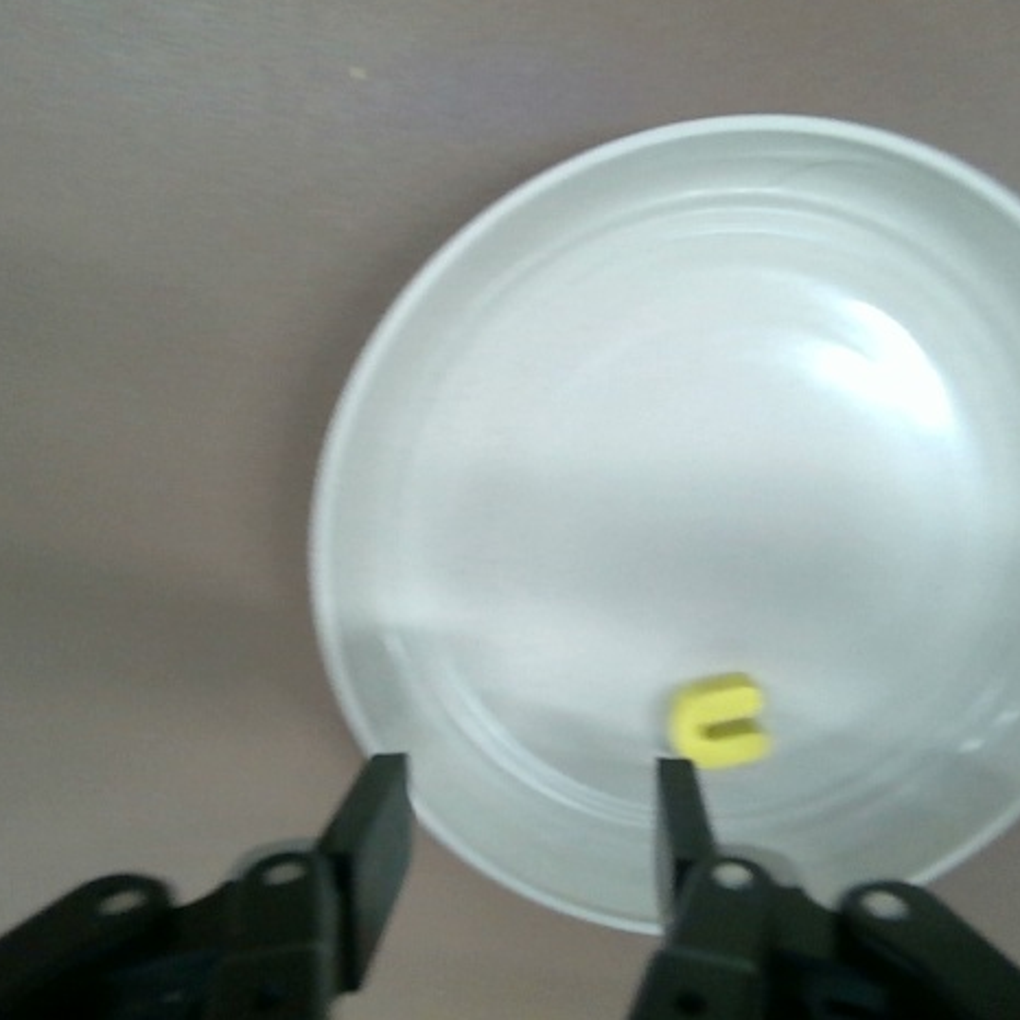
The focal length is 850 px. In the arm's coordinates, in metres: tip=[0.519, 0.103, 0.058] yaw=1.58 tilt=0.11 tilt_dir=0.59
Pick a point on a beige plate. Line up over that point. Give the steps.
Beige plate: at (543, 364)
Going straight down, the gripper lands at: (534, 681)
Offset right in the image ≈ 0.004 m
Offset up in the image ≈ 0.081 m
Image right, in the arm's axes = (cos(yaw), sin(yaw)) = (cos(1.58), sin(1.58)) = (-0.009, 1.000)
Image up, in the arm's axes = (-sin(yaw), cos(yaw)) = (-1.000, -0.009)
Move = offset right × image right + offset up × image up = 0.004 × (-0.009, 1.000) + 0.081 × (-1.000, -0.009) = (-0.081, 0.003) m
Target = tip + move = (0.519, 0.103) + (-0.081, 0.003) = (0.438, 0.106) m
Length of the move = √((-0.081)² + 0.003²) = 0.081 m
Lined up before the move (within 0.02 m)? 0.081 ≥ 0.02, so no
